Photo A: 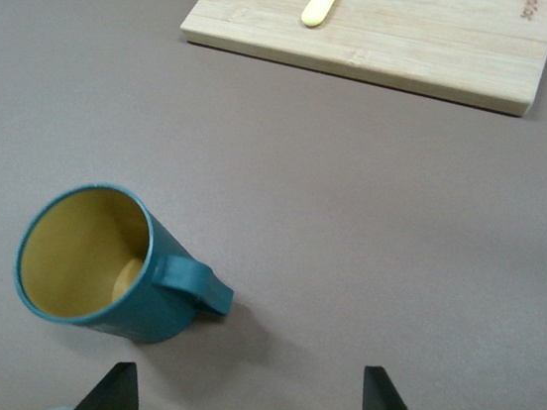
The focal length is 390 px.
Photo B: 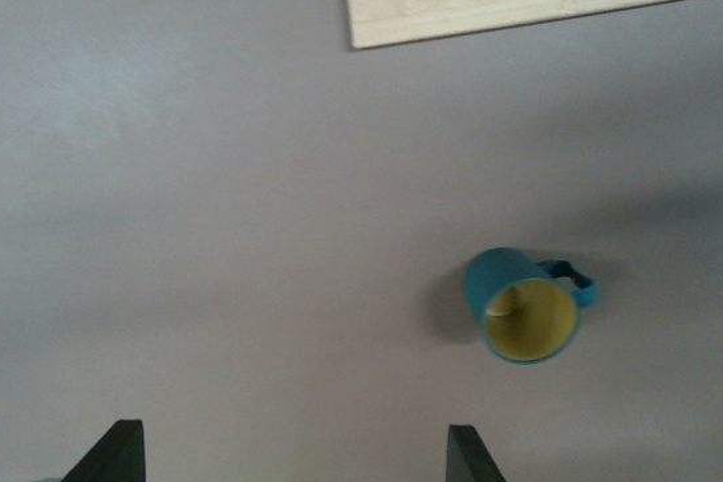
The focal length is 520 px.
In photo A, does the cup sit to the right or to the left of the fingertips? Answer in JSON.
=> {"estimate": "left"}
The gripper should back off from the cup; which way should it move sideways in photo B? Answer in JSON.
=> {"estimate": "left"}
